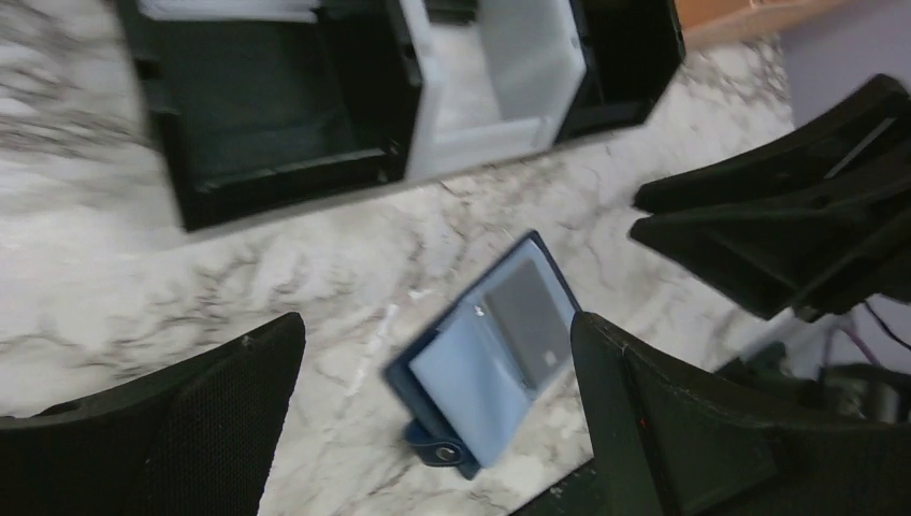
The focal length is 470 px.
1. What is the larger object in real life, the dark grey card or the card holder at <470, 375>?
(a) the card holder (b) the dark grey card
a
2. How must the card holder at <470, 375> translate in the camera frame (left/right, up/down, forward/back) to arrive where the dark grey card at <520, 305> is?
(a) left: 1.5 inches, down: 1.8 inches, forward: 1.1 inches (b) right: 1.5 inches, up: 1.8 inches, forward: 1.1 inches (c) left: 1.5 inches, up: 1.8 inches, forward: 1.1 inches (d) right: 1.5 inches, down: 1.8 inches, forward: 1.1 inches
b
